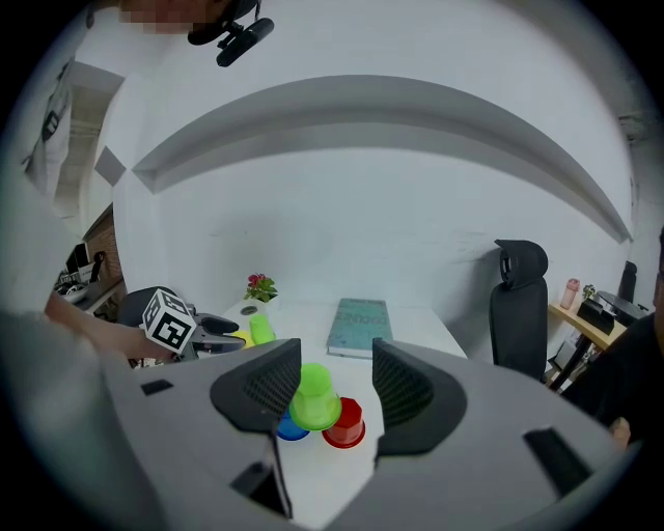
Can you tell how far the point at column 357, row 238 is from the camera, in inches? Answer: 20.8 inches
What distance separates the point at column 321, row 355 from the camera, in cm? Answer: 36.9 centimetres
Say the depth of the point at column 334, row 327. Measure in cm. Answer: 43.2 centimetres
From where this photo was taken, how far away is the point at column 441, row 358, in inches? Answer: 2.6 inches
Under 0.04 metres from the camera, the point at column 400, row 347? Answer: nope
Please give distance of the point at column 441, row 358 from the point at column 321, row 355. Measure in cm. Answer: 36.6 centimetres
